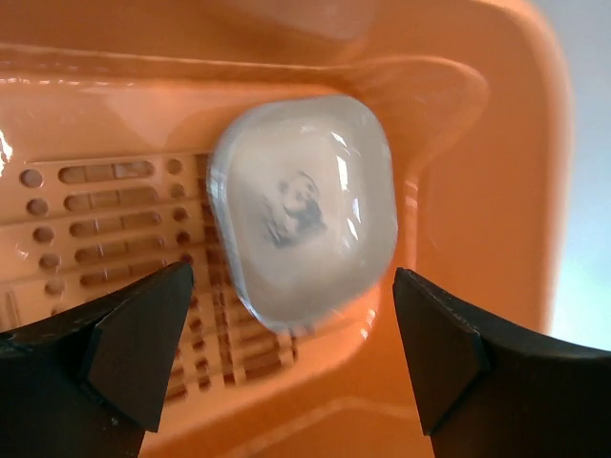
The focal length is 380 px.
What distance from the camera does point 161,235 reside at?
24.3 cm

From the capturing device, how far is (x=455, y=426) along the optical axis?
87mm

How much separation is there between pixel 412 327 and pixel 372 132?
0.544 feet

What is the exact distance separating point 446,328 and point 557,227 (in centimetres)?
17.3

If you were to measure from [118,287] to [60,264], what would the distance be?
0.035m

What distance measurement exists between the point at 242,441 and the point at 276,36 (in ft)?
0.848

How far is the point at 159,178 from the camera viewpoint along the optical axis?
23.6 centimetres

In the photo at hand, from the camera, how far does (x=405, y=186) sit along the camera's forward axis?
0.298 meters

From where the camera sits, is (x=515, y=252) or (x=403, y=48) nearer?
(x=403, y=48)

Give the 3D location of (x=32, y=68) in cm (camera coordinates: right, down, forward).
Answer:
(-13.4, -8.1, 18.3)

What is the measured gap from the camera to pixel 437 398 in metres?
0.099

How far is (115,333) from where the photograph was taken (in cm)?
9.2

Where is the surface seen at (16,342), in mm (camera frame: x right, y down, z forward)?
(-55, 21, 70)

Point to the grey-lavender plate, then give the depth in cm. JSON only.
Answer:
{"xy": [304, 218], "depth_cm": 25.3}

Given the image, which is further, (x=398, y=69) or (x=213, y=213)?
(x=213, y=213)

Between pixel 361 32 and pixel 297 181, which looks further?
pixel 297 181

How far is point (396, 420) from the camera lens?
276 millimetres

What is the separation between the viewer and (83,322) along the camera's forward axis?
0.086m
